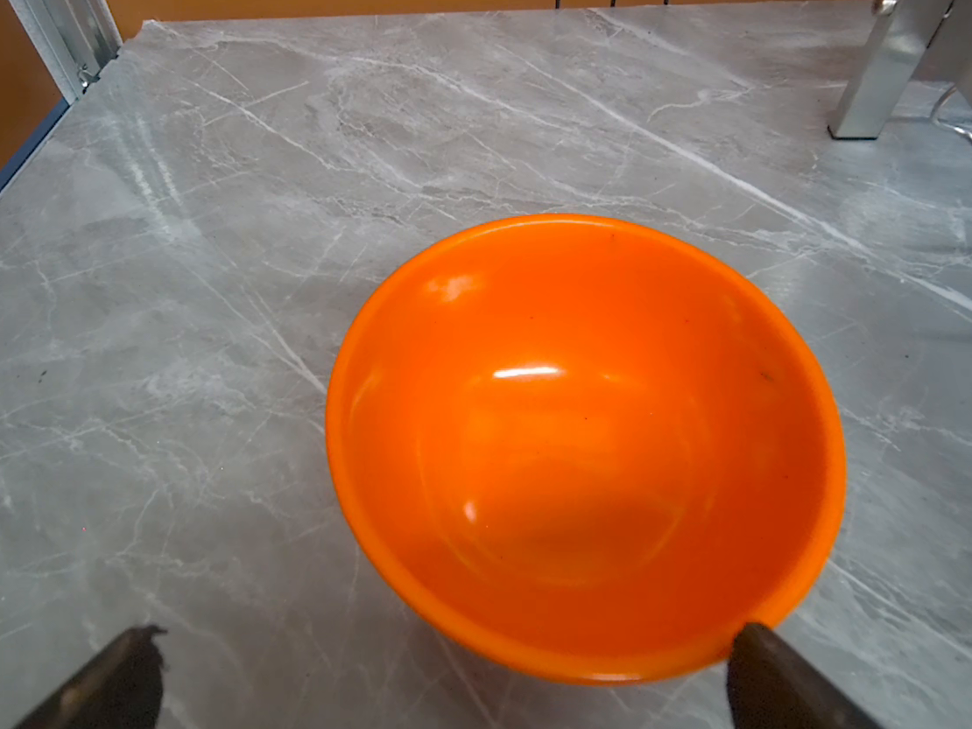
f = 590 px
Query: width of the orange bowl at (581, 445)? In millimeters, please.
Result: About 106 mm across.
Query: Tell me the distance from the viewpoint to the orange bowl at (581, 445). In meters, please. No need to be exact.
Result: It's about 0.16 m away.
